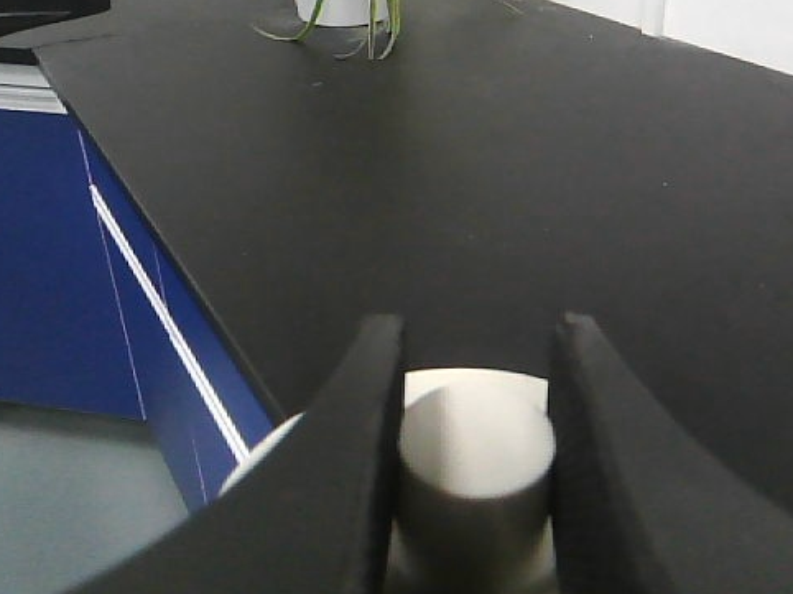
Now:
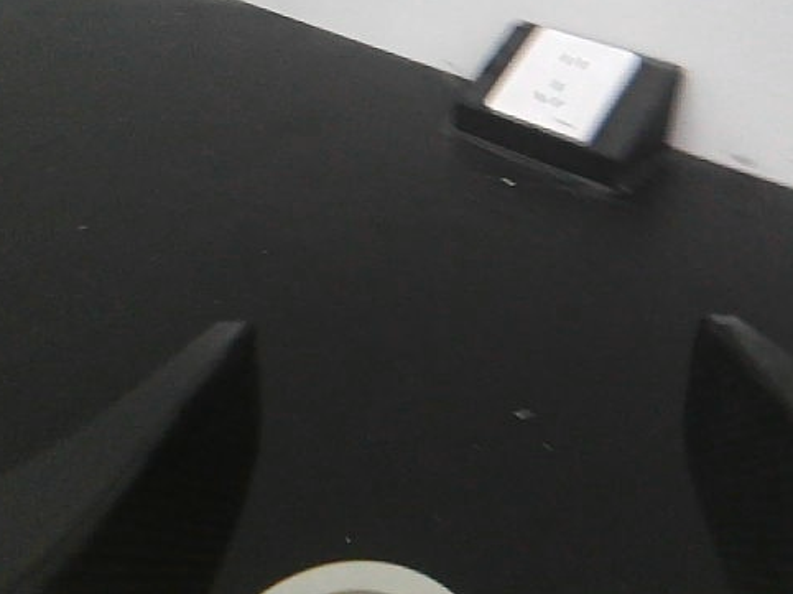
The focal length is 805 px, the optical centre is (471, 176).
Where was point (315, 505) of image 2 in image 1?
out of view
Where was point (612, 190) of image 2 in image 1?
out of view
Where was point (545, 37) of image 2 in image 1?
out of view
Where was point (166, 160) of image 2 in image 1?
[699, 151]
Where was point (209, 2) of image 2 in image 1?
[678, 49]
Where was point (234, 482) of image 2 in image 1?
on the gripper
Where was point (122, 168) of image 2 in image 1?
[670, 153]
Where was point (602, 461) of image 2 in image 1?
out of view
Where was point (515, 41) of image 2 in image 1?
out of view
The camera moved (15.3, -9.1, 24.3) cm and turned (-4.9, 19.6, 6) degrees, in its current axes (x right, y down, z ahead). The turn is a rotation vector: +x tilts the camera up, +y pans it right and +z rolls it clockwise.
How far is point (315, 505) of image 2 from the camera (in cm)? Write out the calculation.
Same point in image 1: out of view, so can't triangulate
Depth by eye ~ 33.6 cm
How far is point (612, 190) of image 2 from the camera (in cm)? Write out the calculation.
Same point in image 1: out of view, so can't triangulate
Depth by eye ~ 56.7 cm
